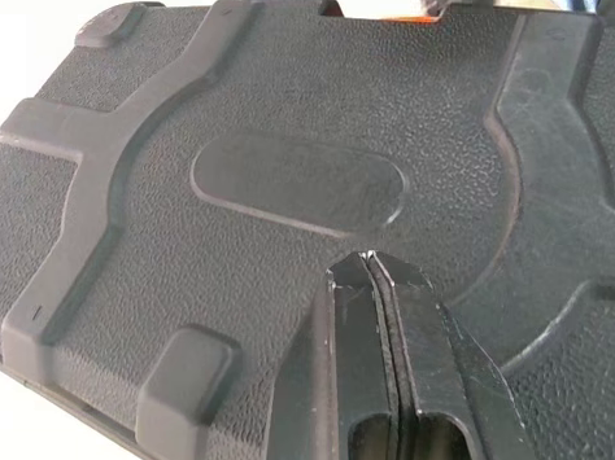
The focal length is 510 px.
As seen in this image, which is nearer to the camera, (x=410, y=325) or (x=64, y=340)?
(x=410, y=325)

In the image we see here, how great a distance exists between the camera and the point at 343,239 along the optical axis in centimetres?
11.8

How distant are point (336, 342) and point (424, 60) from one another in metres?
0.094

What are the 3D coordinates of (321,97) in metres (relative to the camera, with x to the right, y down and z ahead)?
(0.004, -0.037, 0.144)

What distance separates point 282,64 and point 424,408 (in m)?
0.117

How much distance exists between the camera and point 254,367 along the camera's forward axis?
0.105m

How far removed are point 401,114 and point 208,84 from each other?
0.202ft

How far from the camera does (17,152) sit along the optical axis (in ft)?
0.563

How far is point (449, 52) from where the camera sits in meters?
0.134

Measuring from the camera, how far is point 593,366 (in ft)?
0.278

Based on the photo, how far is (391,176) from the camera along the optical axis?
123 mm

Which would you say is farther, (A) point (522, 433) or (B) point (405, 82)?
(B) point (405, 82)

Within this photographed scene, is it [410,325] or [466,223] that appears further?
[466,223]

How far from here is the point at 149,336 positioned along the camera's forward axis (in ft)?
0.397

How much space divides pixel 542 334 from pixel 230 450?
0.062 meters

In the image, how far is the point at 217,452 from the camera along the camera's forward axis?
0.324 feet

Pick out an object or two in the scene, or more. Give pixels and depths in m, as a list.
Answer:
- lid [302,179]: 0.131 m

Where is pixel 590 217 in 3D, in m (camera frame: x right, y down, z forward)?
(0.055, -0.003, 0.098)
